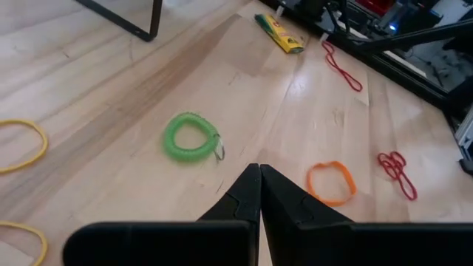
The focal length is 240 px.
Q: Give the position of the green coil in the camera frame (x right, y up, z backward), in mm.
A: (-47, -17, -202)
